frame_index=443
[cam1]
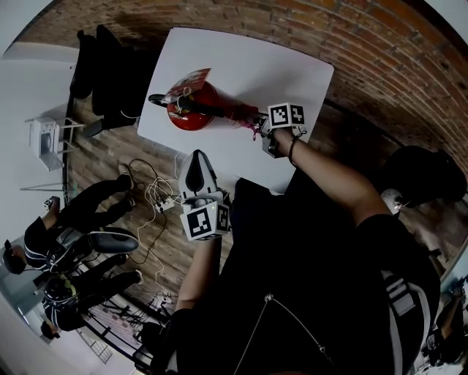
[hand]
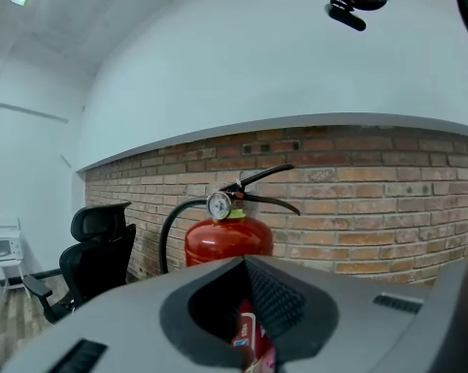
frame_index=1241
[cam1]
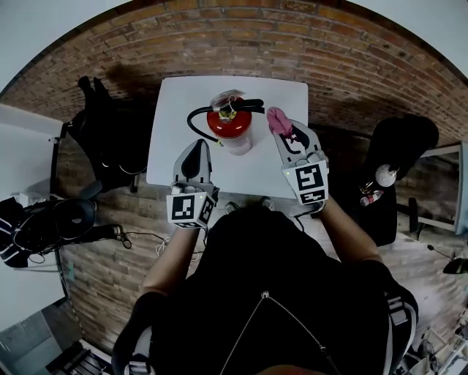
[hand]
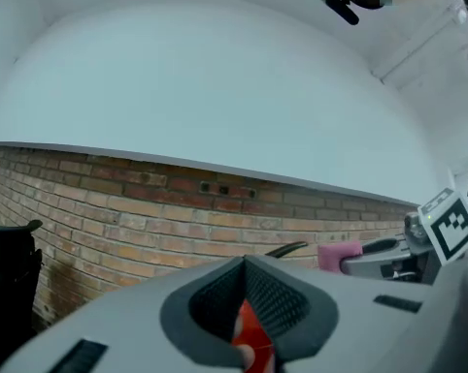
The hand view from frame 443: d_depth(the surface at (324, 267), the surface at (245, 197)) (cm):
26.5
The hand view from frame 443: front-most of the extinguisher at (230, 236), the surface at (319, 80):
extinguisher at (230, 236)
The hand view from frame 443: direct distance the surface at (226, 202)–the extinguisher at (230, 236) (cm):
4.5
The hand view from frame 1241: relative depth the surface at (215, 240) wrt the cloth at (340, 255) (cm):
37.6
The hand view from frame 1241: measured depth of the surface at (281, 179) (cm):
53.8
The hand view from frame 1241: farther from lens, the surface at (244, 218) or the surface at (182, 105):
surface at (244, 218)
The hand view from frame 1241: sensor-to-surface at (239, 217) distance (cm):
58.1
